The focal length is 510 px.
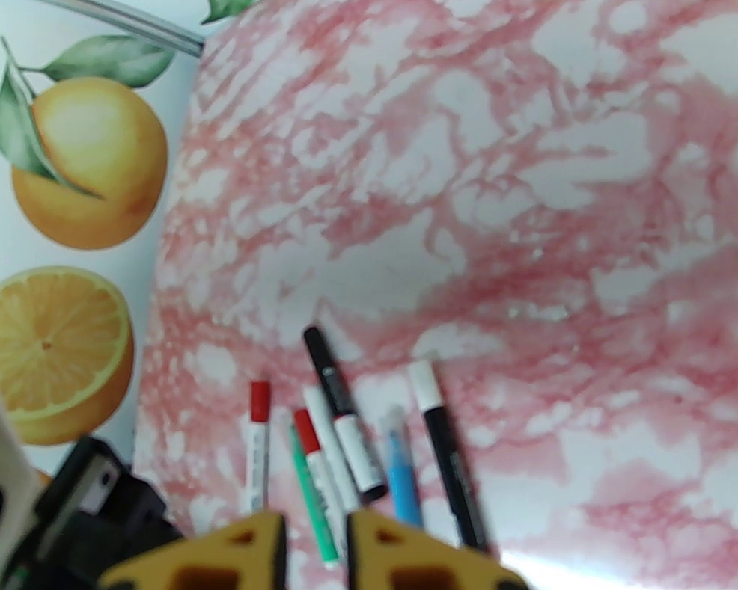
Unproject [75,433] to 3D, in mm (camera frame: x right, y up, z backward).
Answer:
(-444, -216, -646)

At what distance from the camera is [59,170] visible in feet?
2.03

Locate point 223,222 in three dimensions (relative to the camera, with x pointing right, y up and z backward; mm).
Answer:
(-160, 81, -537)

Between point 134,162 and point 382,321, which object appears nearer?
point 382,321

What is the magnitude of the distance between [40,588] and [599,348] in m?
0.27

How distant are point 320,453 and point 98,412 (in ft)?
1.64

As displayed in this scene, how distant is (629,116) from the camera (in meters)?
0.24

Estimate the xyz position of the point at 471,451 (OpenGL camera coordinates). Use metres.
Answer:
(0.063, -0.094, -0.288)

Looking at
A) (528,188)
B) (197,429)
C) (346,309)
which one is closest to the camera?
(528,188)

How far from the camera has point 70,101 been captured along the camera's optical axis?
618mm

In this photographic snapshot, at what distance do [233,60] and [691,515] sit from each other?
0.69 meters

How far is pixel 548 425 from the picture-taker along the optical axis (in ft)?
0.85

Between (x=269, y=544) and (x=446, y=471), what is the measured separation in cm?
22.7

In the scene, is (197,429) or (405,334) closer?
(405,334)

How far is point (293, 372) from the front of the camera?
41.2 centimetres

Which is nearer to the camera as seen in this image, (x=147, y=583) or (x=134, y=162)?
(x=147, y=583)

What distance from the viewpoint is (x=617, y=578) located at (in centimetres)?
20.5

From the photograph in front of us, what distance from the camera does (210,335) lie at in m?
0.52

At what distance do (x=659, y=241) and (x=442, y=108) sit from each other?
0.19 m

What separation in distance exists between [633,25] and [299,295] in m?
0.34

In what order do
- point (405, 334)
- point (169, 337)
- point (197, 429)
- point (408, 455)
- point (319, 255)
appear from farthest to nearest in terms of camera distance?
point (169, 337) > point (197, 429) > point (319, 255) > point (405, 334) > point (408, 455)

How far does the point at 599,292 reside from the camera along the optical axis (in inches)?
9.84

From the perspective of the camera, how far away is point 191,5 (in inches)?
25.46
